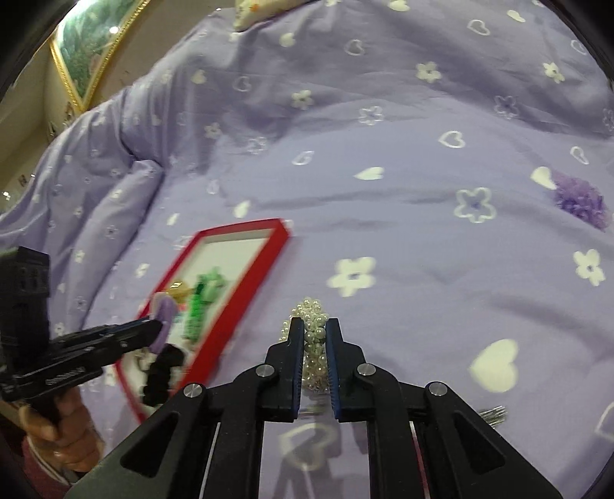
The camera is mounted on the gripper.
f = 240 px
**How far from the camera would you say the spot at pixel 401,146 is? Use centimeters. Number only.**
29.2

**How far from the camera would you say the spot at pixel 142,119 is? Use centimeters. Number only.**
51.7

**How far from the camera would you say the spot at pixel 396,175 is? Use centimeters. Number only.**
26.5

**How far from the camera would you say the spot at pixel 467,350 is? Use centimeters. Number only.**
13.0

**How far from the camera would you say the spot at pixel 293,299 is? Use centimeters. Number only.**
22.5

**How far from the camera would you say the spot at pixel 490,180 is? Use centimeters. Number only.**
20.4

